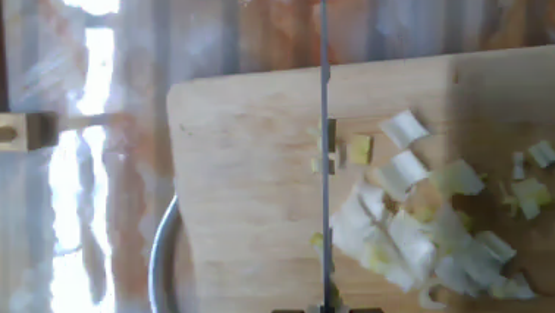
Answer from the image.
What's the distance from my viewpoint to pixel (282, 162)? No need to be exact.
Around 14 inches.

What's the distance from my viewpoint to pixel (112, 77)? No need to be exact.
Around 15 inches.

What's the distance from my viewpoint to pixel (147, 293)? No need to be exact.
Around 16 inches.

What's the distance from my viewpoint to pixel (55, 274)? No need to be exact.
Around 16 inches.

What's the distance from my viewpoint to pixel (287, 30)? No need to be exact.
Around 14 inches.

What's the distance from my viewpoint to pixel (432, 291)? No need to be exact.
Around 13 inches.

